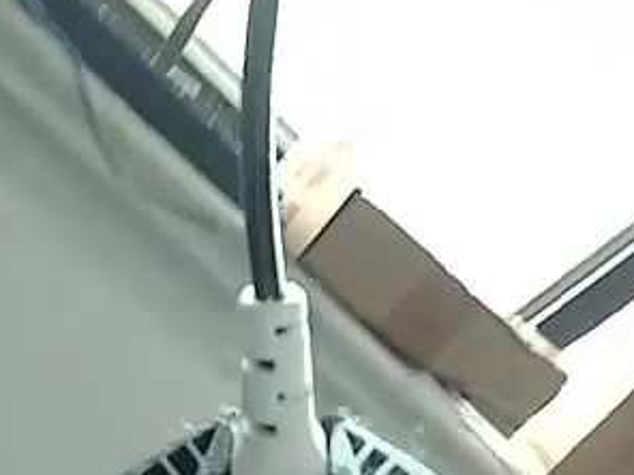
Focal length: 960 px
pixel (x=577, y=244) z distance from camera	118 cm.
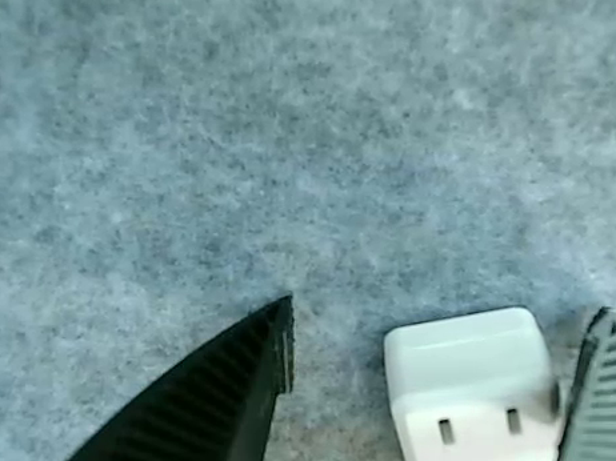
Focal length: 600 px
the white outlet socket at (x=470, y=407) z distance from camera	10 cm.
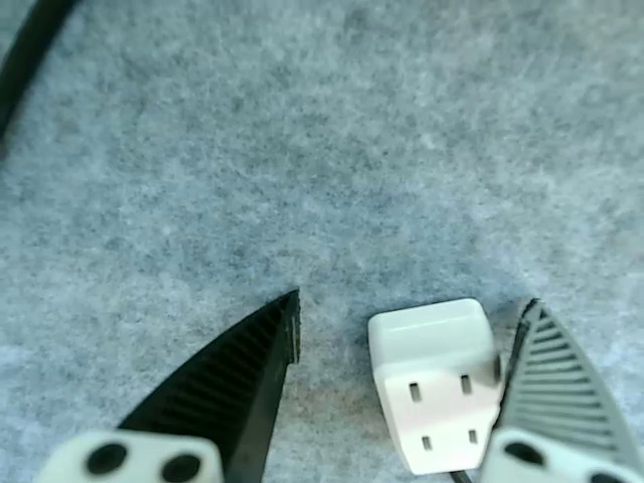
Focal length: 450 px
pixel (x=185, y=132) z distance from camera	10 cm.
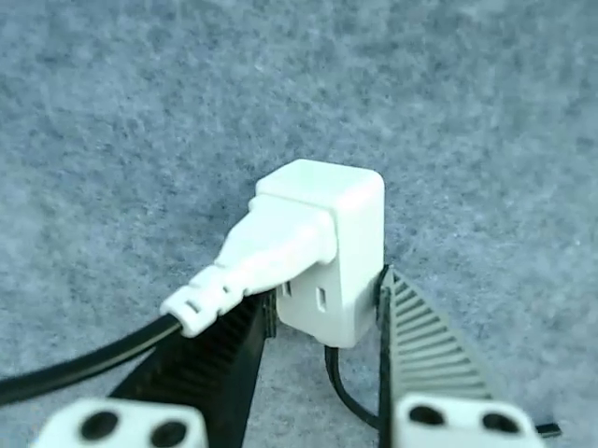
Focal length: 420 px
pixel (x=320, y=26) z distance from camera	9 cm.
